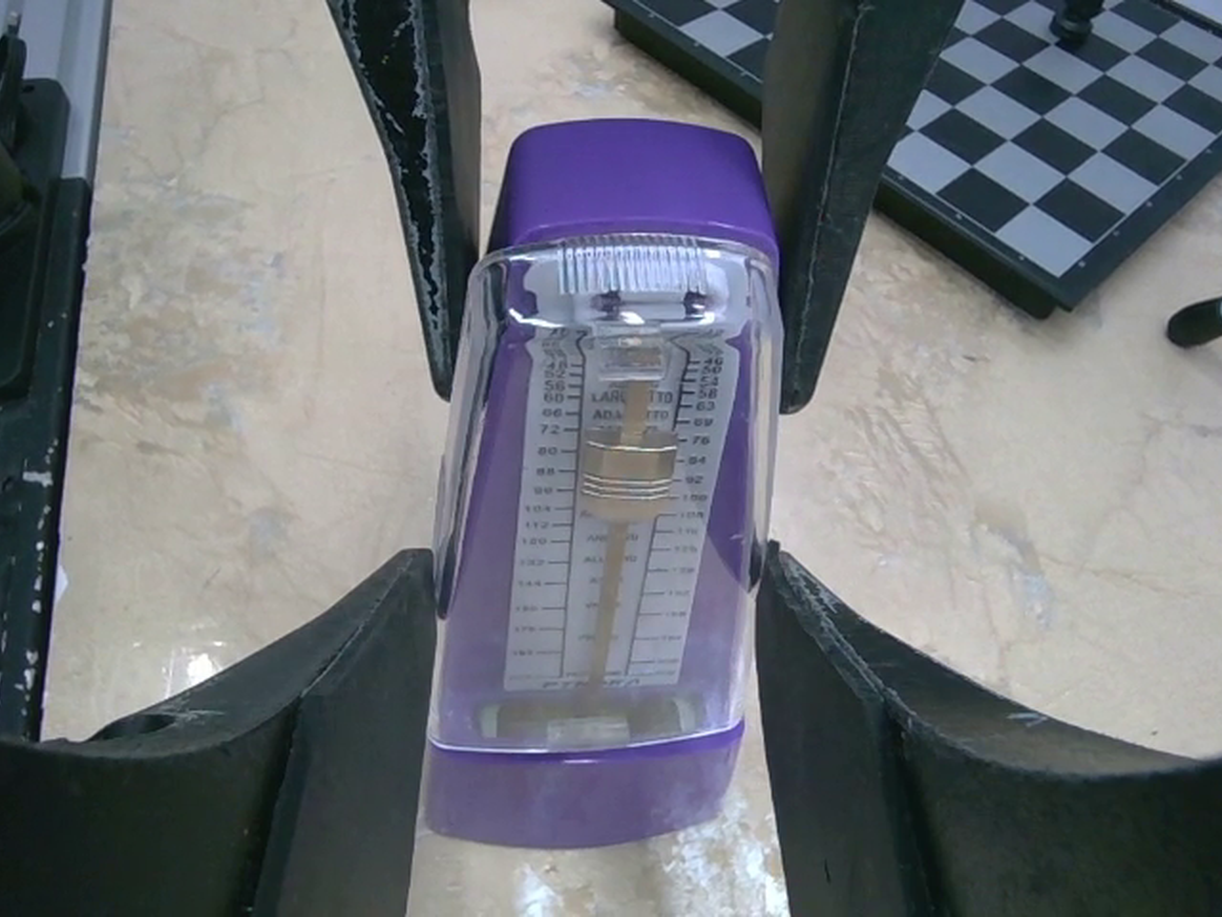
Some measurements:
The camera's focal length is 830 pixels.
Question: Jaw opening for the purple metronome wedge at (x=608, y=463)? Answer in a sentence.
Answer: I'd estimate 52 millimeters.

